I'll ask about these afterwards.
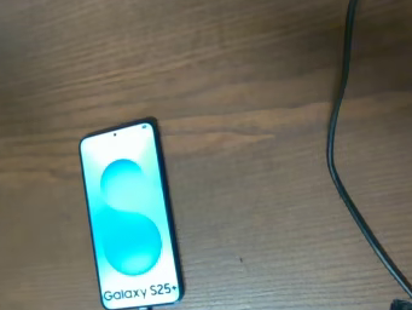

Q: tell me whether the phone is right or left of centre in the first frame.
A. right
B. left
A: B
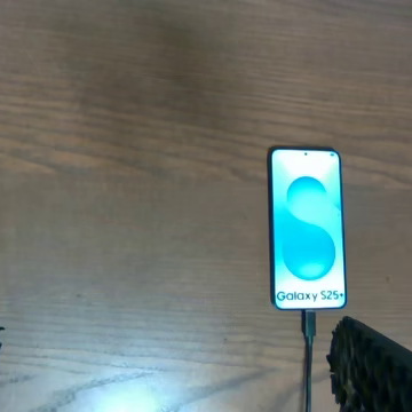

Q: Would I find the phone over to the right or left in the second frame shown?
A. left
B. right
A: B
